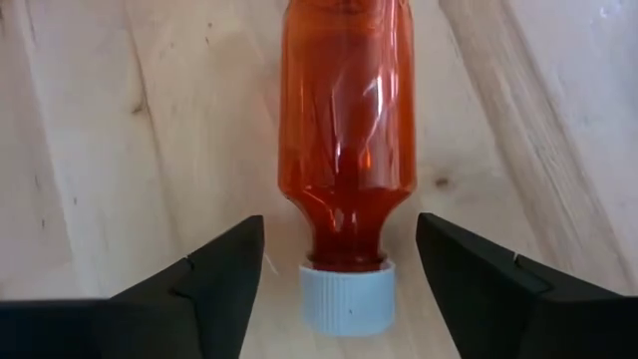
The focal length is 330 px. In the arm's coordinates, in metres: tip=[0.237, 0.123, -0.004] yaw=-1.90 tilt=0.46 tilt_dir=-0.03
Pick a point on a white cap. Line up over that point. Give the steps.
White cap: pixel (349, 298)
Spot straight below the gripper: (350, 233)
Offset right in the image: about 0.000 m
Offset up in the image: about -0.017 m
Image right, in the arm's axes = (cos(yaw), sin(yaw)) = (cos(-1.90), sin(-1.90)) = (-0.323, -0.946)
Image up, in the arm's axes = (-sin(yaw), cos(yaw)) = (0.946, -0.323)
Move = offset right * image right + offset up * image up = 0.000 * (-0.323, -0.946) + (-0.017) * (0.946, -0.323) = (-0.016, 0.005) m
Goal = tip + move = (0.237, 0.123) + (-0.016, 0.005) = (0.221, 0.128) m
Length of the move = sqrt((-0.016)^2 + 0.005^2) = 0.017 m
Lined up before moving (within 0.02 m)? 0.017 < 0.02, so yes
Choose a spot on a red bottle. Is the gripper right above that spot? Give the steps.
Red bottle: pixel (346, 126)
Spot straight below the gripper: (350, 233)
Offset right in the image: about 0.000 m
Offset up in the image: about 0.031 m
Image right, in the arm's axes = (cos(yaw), sin(yaw)) = (cos(-1.90), sin(-1.90)) = (-0.323, -0.946)
Image up, in the arm's axes = (-sin(yaw), cos(yaw)) = (0.946, -0.323)
Move = offset right * image right + offset up * image up = 0.000 * (-0.323, -0.946) + 0.031 * (0.946, -0.323) = (0.029, -0.010) m
Goal = tip + move = (0.237, 0.123) + (0.029, -0.010) = (0.266, 0.113) m
Length of the move = sqrt(0.029^2 + (-0.010)^2) = 0.031 m
Lined up (within 0.02 m)? 0.031 >= 0.02, so no
